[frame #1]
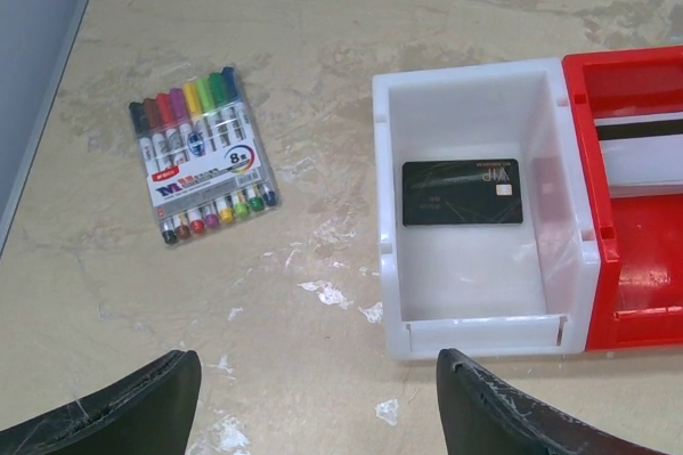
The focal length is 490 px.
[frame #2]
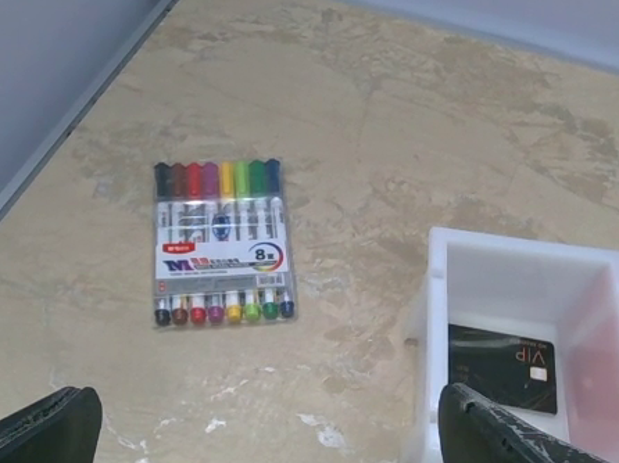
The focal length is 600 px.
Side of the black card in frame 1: right.
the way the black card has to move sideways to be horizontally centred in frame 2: left.
